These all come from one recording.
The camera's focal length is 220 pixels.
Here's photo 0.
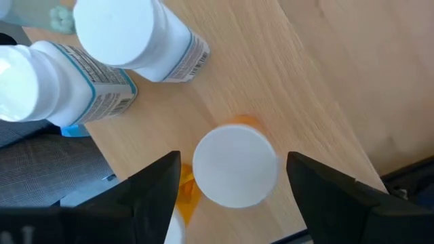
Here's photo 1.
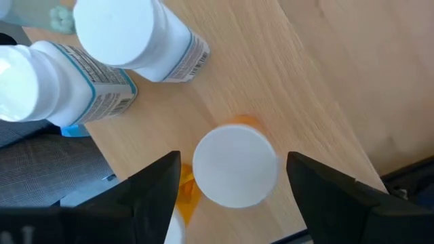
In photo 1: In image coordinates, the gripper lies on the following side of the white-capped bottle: right.
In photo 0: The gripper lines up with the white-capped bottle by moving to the left.
